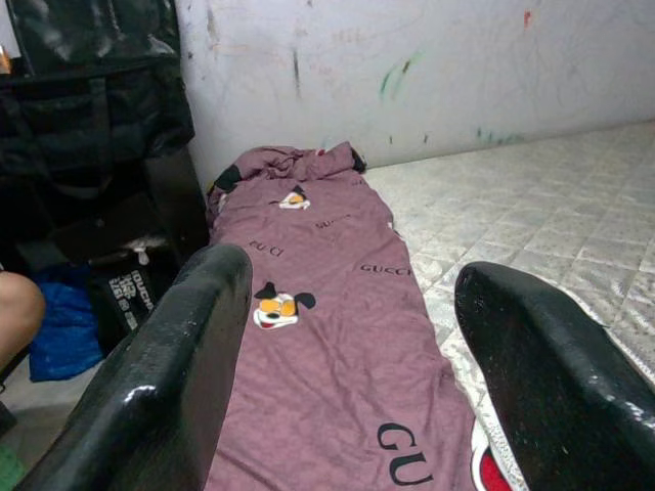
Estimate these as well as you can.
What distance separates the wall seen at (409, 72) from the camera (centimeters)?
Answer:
133.8 centimeters
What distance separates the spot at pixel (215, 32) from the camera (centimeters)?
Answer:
123.3 centimeters
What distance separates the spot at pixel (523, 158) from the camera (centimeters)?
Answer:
131.5 centimeters
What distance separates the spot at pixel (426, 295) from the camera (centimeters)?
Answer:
77.4 centimeters
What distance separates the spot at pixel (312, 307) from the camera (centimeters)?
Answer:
75.5 centimeters
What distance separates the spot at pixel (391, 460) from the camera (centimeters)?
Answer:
46.1 centimeters
